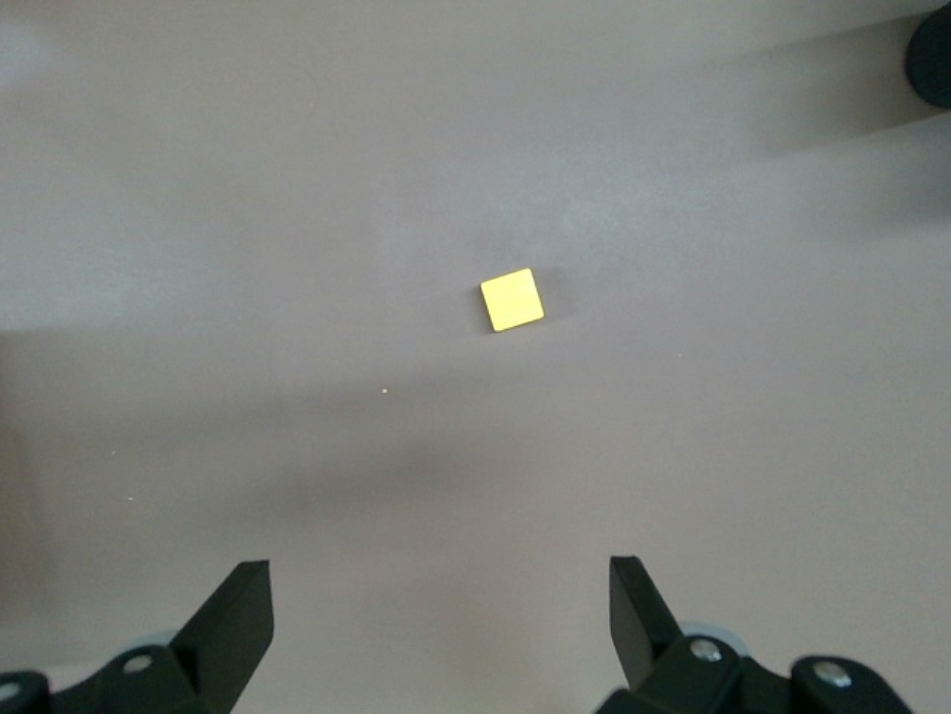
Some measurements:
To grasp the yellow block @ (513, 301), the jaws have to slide right.
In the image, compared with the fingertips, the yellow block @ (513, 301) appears higher.
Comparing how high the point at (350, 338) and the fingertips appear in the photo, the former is higher.
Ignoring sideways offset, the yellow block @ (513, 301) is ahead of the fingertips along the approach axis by 405 mm.
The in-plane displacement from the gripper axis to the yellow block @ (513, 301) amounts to 48 mm right and 70 mm up.
